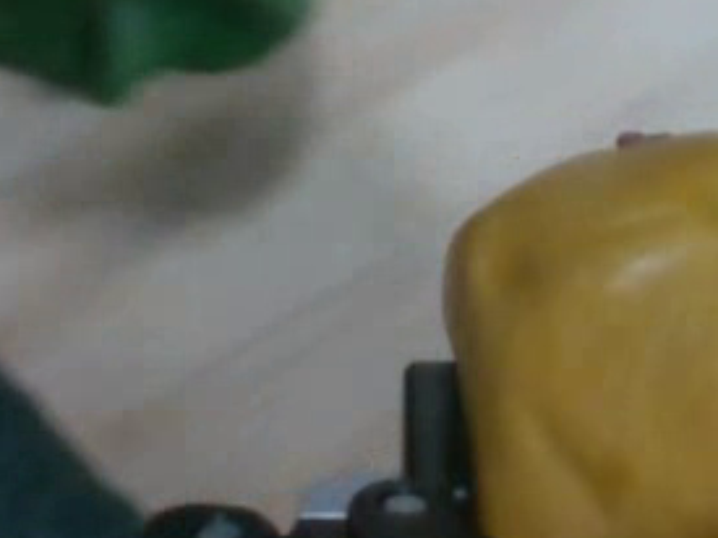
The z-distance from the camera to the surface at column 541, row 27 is 0.287 metres.
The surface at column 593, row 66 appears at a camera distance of 0.286 metres.
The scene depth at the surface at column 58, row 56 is 0.266 metres.
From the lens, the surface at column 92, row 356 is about 0.284 metres away.
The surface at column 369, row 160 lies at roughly 0.286 metres from the camera.
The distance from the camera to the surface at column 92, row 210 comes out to 0.287 metres.
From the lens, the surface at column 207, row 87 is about 0.288 metres away.
